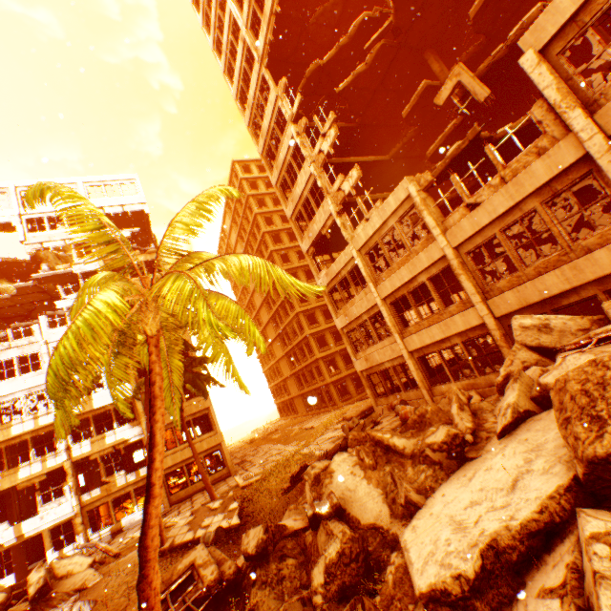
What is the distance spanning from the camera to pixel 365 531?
6.98m

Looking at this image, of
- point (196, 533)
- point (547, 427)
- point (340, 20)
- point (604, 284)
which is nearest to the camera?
point (547, 427)

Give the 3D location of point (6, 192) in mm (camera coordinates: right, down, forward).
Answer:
(-26161, -9889, 26703)

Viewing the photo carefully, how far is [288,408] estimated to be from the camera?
52.6 metres

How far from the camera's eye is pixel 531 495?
424 centimetres

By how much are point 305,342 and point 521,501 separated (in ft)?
114

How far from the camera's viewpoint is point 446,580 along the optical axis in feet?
13.2

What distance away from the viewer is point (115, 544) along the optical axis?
59.0ft

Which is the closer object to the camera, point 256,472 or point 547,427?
point 547,427

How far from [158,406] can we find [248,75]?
25752 mm

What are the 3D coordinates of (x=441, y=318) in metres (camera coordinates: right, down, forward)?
(5.90, 0.56, 13.25)

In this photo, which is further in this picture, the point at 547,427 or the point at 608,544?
the point at 547,427

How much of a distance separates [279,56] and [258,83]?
216 centimetres

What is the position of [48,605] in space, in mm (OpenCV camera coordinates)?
(-8843, 10320, 10500)

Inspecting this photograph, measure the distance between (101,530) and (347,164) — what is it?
29369mm

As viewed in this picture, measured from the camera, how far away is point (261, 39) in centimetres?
1969

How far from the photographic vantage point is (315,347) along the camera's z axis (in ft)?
122

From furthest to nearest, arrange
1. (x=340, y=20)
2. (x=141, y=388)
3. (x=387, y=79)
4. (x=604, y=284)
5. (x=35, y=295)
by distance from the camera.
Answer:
(x=35, y=295), (x=340, y=20), (x=387, y=79), (x=141, y=388), (x=604, y=284)

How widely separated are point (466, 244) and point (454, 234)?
575 mm

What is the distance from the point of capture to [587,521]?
3.17m

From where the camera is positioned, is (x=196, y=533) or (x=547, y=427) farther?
(x=196, y=533)

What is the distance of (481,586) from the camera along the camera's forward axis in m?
3.92

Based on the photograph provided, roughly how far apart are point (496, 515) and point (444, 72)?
21.6 metres
